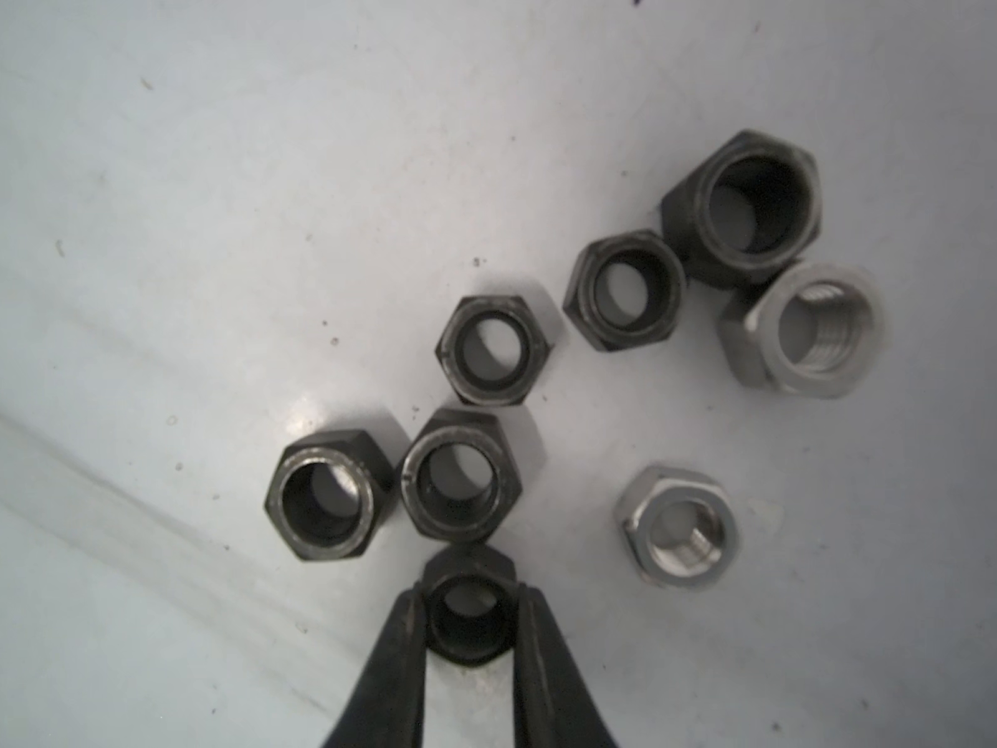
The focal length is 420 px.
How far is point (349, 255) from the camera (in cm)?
9.2
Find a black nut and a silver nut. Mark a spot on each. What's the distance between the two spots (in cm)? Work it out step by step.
Black nut: at (762, 169), depth ≈ 7.8 cm
Silver nut: at (675, 518), depth ≈ 9.2 cm
Offset in the image plane ≈ 6.6 cm
Depth offset = 9.2 − 7.8 = 1.4 cm
Straight-line distance = √(offset in the image plane² + depth offset²) = √(6.6² + 1.4²) = 6.7 cm
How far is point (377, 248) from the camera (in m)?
0.091
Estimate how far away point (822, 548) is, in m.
0.091
